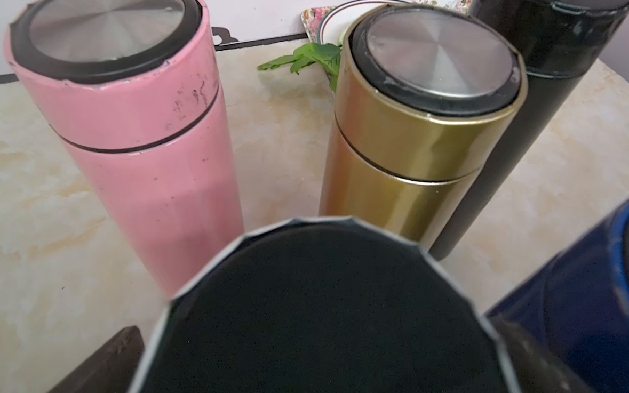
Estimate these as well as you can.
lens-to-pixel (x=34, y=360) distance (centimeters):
26
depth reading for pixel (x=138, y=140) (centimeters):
12
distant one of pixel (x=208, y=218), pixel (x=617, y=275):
pixel (x=208, y=218)
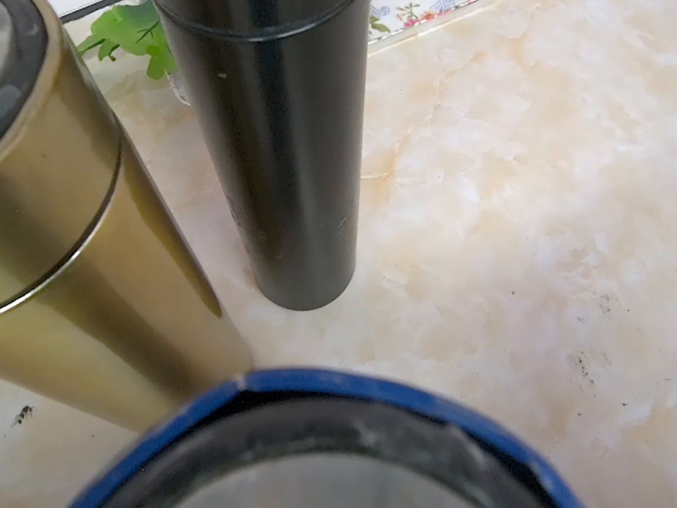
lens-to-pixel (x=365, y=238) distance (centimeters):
31
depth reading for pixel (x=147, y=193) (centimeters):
11
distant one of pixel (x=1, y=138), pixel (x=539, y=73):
pixel (x=539, y=73)
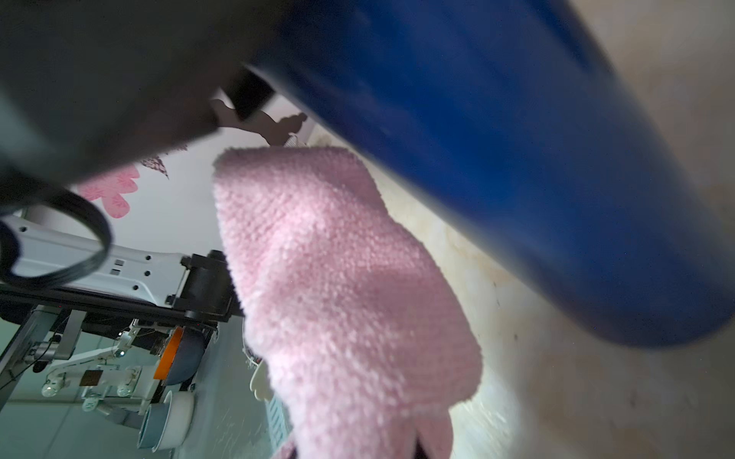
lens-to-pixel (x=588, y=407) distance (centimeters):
12
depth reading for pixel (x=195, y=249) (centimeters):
65
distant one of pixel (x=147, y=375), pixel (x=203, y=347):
pixel (x=147, y=375)
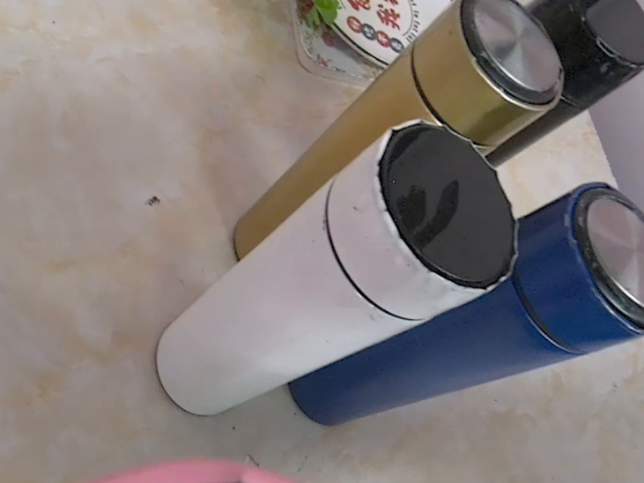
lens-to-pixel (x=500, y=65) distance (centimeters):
28
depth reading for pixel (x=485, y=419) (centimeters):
52
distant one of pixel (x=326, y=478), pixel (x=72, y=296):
pixel (x=326, y=478)
